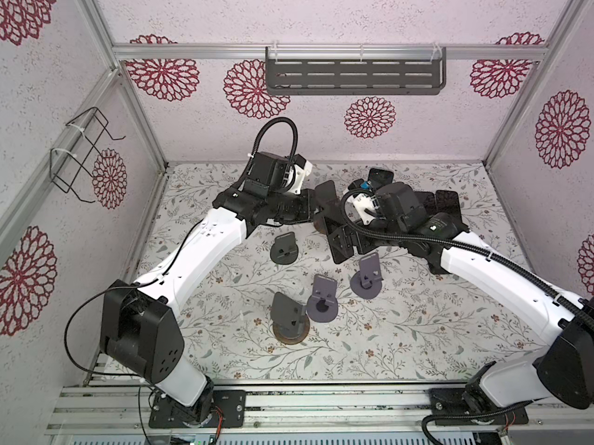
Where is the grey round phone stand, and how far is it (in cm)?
(323, 307), 88.8 cm
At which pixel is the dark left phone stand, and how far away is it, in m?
(284, 250), 0.961 m
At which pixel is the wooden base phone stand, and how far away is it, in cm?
(291, 322), 80.8 cm
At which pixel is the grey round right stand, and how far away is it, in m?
(366, 283), 0.892 m
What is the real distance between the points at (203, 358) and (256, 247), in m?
0.320
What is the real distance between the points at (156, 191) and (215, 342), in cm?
61.8
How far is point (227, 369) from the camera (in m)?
0.808
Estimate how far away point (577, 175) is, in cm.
88.8
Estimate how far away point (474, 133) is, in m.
1.202
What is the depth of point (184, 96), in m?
1.072
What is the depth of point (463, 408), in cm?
75.0
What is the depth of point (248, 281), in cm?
95.5
